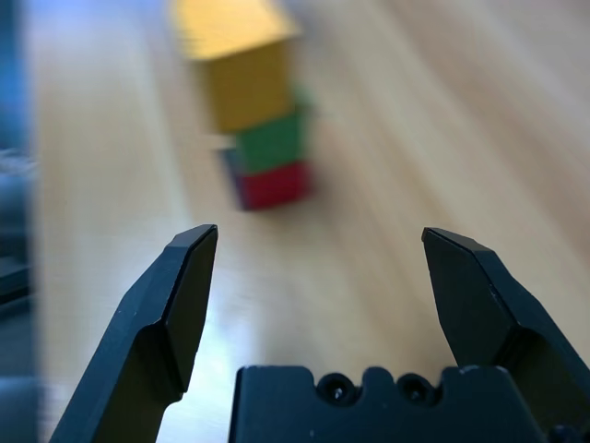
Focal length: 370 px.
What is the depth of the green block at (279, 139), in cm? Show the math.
Real span ≈ 3.8 cm
Opposite edges: (241, 164), (305, 122)
Apparent span = √((305 − 241)² + (164 − 122)²) = 77 px
Distance = focal length × real span ÷ apparent span = 370 × 3.8 ÷ 77 = 18.3 cm
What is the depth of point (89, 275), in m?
0.209
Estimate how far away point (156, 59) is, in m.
0.298
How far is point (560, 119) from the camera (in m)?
0.266
